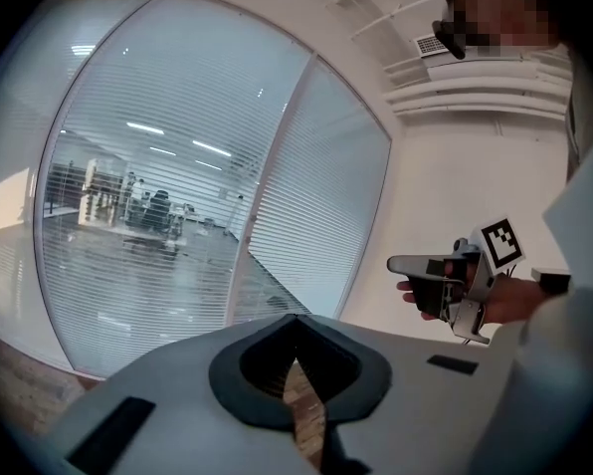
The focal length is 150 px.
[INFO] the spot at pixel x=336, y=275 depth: 120.9 cm
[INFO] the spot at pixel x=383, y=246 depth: 144.8 cm
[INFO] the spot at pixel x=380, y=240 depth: 144.0 cm
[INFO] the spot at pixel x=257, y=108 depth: 58.1 cm
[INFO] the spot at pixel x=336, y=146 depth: 90.3 cm
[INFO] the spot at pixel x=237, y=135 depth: 57.4 cm
